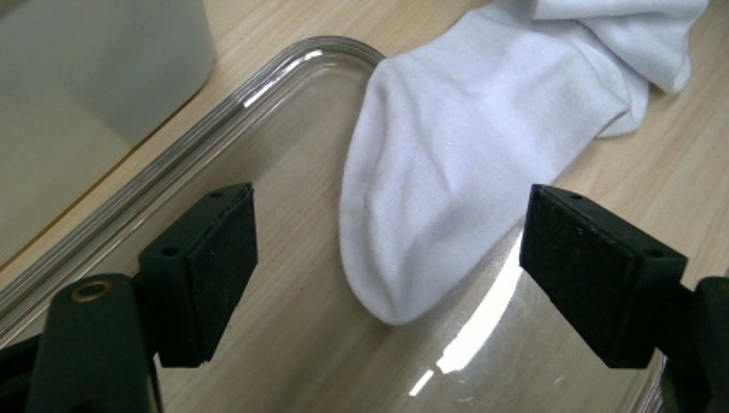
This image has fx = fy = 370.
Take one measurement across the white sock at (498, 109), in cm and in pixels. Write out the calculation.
Physical span ≈ 7.9 cm
Opposite edges: (437, 39), (556, 176)
Span in the image = sqrt((556 - 437)^2 + (176 - 39)^2) = 181 px
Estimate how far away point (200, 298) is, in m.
0.067
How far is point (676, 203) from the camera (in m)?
0.165
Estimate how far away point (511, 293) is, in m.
0.145
